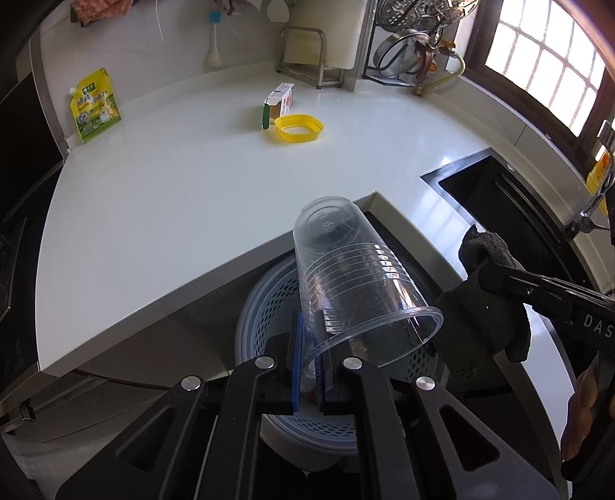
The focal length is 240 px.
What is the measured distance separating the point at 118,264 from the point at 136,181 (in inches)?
5.56

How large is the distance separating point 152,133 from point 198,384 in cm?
47.1

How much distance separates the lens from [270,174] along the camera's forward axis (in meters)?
0.279

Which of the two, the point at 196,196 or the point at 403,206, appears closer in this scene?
the point at 196,196

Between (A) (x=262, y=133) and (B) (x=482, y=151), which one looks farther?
(B) (x=482, y=151)

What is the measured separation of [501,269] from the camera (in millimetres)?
117

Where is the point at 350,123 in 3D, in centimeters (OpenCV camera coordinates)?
(8.0, -24.9, 38.2)

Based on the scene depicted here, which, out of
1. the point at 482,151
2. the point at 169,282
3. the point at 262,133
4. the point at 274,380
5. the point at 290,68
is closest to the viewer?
the point at 274,380

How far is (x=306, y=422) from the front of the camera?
25.0 centimetres

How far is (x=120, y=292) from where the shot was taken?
178 mm

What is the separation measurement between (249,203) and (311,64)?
1.617 ft

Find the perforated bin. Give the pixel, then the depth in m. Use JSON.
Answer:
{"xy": [265, 308], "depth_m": 0.296}

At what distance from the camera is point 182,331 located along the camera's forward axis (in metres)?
0.293

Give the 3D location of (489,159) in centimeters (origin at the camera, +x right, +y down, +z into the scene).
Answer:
(48.8, -26.1, 44.9)

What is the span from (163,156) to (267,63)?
0.514m

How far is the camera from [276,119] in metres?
0.330

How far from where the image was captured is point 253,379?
7.0 centimetres

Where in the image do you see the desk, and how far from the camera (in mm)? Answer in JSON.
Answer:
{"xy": [173, 215], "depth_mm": 233}

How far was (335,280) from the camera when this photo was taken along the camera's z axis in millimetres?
101
